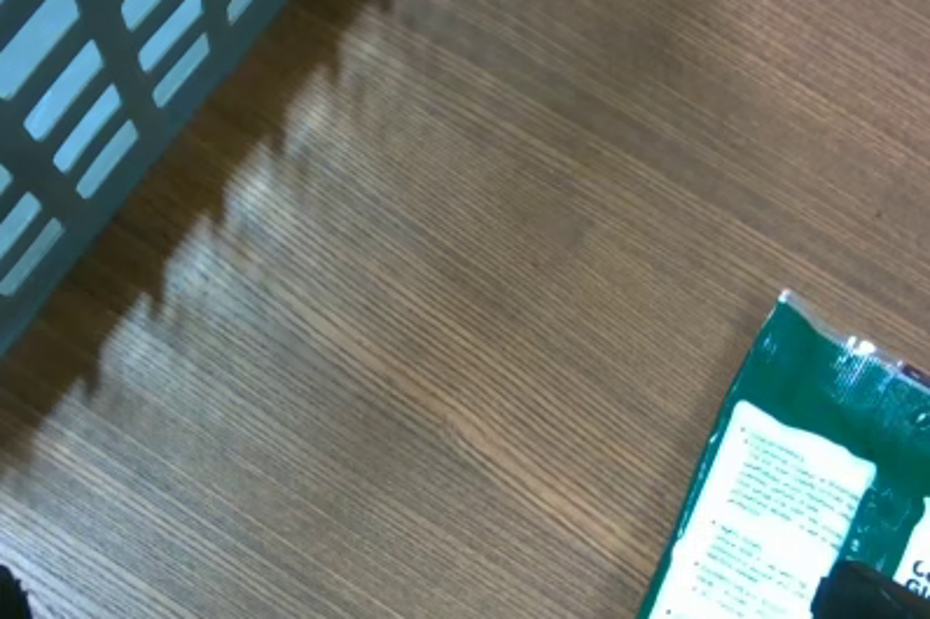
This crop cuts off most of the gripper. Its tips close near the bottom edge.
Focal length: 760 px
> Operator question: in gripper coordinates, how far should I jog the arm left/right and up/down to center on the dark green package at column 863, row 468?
Right 15.4 centimetres, then down 8.6 centimetres.
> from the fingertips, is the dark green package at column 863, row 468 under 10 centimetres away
No.
